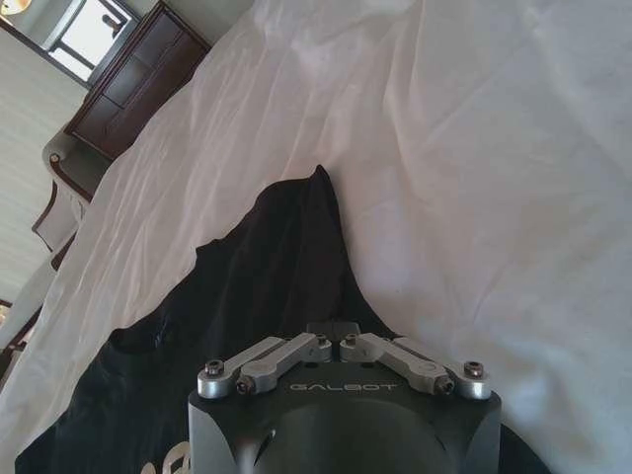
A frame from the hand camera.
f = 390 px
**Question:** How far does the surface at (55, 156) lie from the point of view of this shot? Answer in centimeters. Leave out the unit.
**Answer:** 257.5

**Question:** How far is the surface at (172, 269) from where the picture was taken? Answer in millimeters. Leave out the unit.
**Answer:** 512

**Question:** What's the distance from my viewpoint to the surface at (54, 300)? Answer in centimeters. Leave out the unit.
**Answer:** 87.5

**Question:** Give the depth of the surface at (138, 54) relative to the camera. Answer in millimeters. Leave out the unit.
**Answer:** 2593

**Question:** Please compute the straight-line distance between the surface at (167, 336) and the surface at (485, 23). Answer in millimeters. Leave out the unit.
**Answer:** 416

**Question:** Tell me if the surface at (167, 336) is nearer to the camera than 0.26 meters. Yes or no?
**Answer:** no

